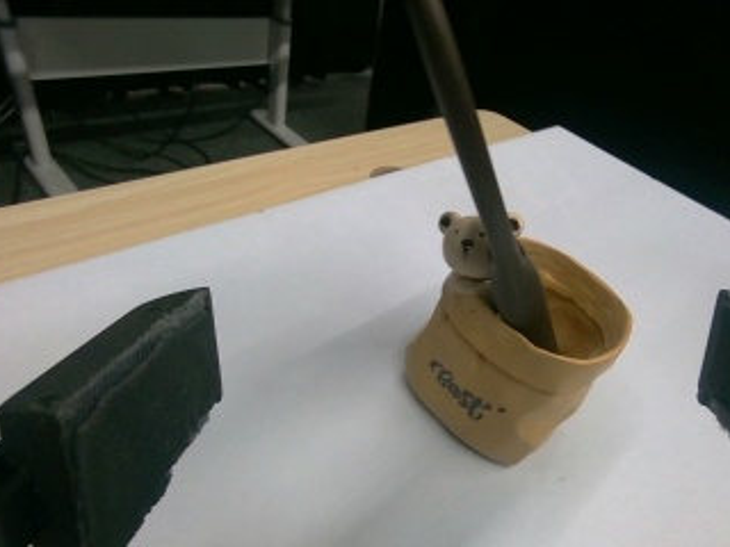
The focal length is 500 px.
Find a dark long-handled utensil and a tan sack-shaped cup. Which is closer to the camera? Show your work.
Dark long-handled utensil: at (516, 286), depth ≈ 16.7 cm
Tan sack-shaped cup: at (500, 388), depth ≈ 19.9 cm
Compare the depths: 16.7 < 19.9
Closer to the camera: dark long-handled utensil
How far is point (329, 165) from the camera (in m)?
0.442
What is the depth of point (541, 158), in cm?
50.0
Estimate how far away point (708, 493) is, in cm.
24.4
